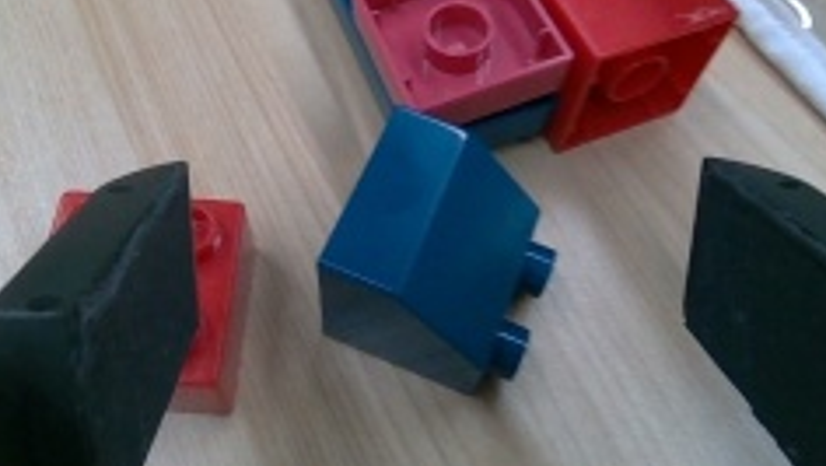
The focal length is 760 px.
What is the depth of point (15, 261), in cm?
14.3
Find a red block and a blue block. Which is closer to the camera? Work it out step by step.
Red block: pixel (642, 12), depth: about 13.9 cm
Blue block: pixel (432, 261), depth: about 11.5 cm
Comparison: 11.5 < 13.9
Closer: blue block
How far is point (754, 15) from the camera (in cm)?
17.5
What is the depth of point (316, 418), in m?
0.130
